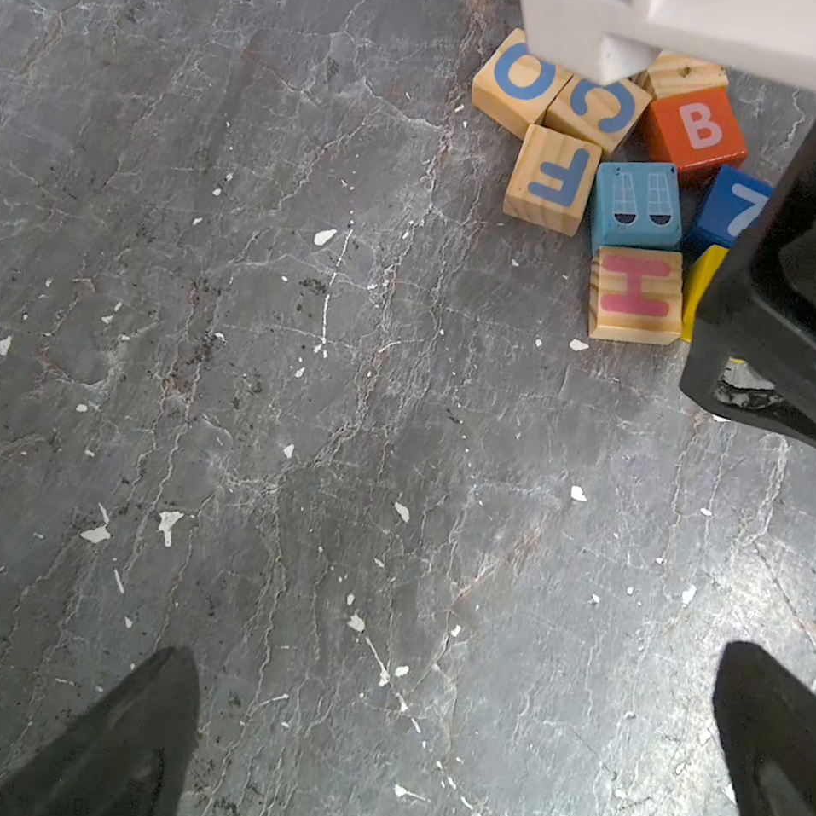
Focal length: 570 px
How do I get the orange block at pixel (x=693, y=135) to the location of the cube at pixel (x=637, y=188)? Answer in camera directions: left/right, up/down, forward/back.
left by 2.4cm, down by 2.1cm and back by 0.9cm
Is the orange block at pixel (x=693, y=135) thinner than 5cm in width? Write 1 for yes and 0 for no.
1
From this view, does the cube at pixel (x=637, y=188) appear wider than 6cm? Write 1 for yes and 0 for no.
0
